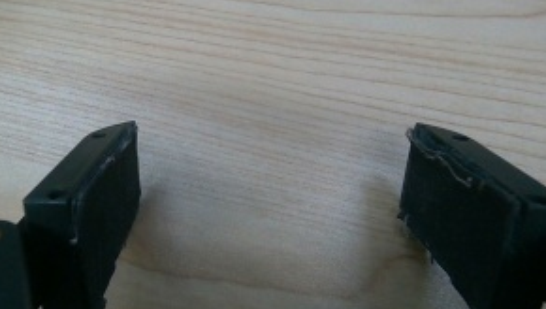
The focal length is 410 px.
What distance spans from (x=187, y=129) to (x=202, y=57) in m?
0.026

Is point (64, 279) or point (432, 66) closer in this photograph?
point (64, 279)

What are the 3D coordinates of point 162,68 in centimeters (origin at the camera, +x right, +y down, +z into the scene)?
(-3.4, -2.6, 12.2)

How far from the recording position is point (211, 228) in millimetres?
102

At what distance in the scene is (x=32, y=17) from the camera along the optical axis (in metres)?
0.127

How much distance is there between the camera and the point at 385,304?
98 millimetres

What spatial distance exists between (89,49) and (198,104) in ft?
0.136

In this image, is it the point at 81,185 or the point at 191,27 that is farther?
the point at 191,27

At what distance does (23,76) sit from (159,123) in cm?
4.7

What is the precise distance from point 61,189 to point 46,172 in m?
0.054

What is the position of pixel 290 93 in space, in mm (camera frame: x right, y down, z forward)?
(5, -18, 121)

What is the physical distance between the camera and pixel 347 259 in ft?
0.333

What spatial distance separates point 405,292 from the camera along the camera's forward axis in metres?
0.099

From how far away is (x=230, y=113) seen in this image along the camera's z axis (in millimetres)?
116

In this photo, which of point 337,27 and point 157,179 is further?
point 337,27

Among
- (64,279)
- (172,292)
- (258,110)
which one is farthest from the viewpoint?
(258,110)

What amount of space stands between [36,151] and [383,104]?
99mm

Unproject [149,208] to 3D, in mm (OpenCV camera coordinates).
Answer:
(-32, 14, 102)

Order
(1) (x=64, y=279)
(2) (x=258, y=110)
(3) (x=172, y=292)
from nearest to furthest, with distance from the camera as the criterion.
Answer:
(1) (x=64, y=279)
(3) (x=172, y=292)
(2) (x=258, y=110)

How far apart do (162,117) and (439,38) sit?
9.1cm

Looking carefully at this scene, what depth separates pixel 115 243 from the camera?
74mm

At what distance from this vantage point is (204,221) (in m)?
0.102

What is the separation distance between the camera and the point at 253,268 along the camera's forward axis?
0.098 metres
